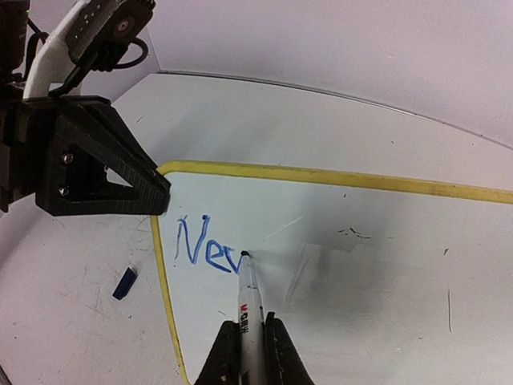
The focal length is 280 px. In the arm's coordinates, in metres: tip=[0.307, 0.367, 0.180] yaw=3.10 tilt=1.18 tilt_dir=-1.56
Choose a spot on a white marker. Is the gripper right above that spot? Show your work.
White marker: pixel (249, 301)
Going straight down, the gripper lands at: (278, 371)
Gap right in the picture ≈ -0.003 m
Gap up in the picture ≈ 0.014 m
Picture right, in the arm's axes = (cos(yaw), sin(yaw)) = (cos(3.10), sin(3.10)) = (-0.999, 0.042)
Picture up, in the arm's axes = (-sin(yaw), cos(yaw)) = (-0.042, -0.999)
Move = gap right × picture right + gap up × picture up = -0.003 × (-0.999, 0.042) + 0.014 × (-0.042, -0.999) = (0.002, -0.014) m
New position = tip + move = (0.307, 0.367) + (0.002, -0.014) = (0.309, 0.353) m
Distance to move = √(0.002² + (-0.014)²) = 0.014 m
Lined up (within 0.02 m)? 0.014 < 0.02, so yes
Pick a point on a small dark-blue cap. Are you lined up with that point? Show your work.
Small dark-blue cap: pixel (125, 283)
Going straight down, the gripper lands at: (278, 371)
Gap right in the picture ≈ -0.179 m
Gap up in the picture ≈ 0.097 m
Picture right, in the arm's axes = (cos(yaw), sin(yaw)) = (cos(3.10), sin(3.10)) = (-0.999, 0.042)
Picture up, in the arm's axes = (-sin(yaw), cos(yaw)) = (-0.042, -0.999)
Move = gap right × picture right + gap up × picture up = -0.179 × (-0.999, 0.042) + 0.097 × (-0.042, -0.999) = (0.175, -0.104) m
New position = tip + move = (0.307, 0.367) + (0.175, -0.104) = (0.482, 0.263) m
Distance to move = √(0.175² + (-0.104)²) = 0.204 m
Lined up (within 0.02 m)? 0.204 ≥ 0.02, so no
